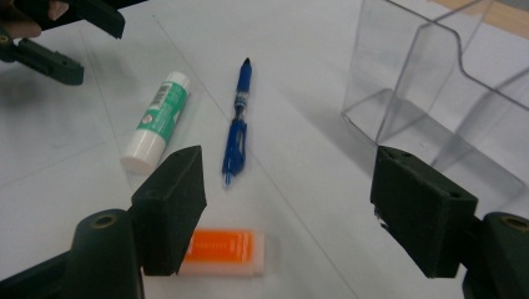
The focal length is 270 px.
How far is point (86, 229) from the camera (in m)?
0.063
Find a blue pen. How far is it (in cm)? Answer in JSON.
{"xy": [236, 153], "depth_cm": 20.4}
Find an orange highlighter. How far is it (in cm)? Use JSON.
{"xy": [225, 252], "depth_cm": 15.3}
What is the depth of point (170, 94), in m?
0.230
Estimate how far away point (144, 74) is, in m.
0.289
